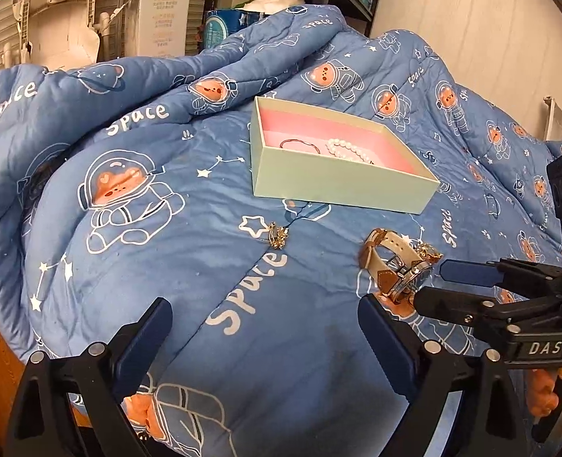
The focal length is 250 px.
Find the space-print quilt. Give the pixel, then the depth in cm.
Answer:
(147, 263), 13.2 cm

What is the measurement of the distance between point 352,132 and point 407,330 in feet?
1.036

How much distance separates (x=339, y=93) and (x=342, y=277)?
13.87 inches

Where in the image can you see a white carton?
(163, 12)

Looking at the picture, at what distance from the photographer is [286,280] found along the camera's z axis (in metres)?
0.155

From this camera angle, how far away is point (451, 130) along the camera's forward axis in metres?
0.449

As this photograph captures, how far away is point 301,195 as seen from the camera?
21.8 cm

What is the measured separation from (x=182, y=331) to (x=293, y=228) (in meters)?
0.116

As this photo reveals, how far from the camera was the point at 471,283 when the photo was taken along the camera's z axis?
0.155 metres

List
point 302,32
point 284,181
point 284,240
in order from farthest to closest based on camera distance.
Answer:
point 302,32 → point 284,181 → point 284,240

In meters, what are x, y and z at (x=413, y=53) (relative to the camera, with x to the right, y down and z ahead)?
(0.292, -0.373, 0.367)

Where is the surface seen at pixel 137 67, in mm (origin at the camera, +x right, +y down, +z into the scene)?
(-158, -182, 195)

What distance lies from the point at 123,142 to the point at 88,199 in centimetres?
7.1

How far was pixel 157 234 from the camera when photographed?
148mm

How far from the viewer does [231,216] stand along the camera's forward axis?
183mm

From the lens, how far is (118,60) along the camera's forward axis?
177 millimetres

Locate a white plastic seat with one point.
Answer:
(59, 12)

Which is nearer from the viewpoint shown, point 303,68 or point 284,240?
point 284,240

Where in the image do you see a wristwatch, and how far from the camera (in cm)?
[398,263], 19.4 cm

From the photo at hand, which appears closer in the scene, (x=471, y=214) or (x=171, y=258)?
(x=171, y=258)

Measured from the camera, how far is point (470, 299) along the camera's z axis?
0.100m
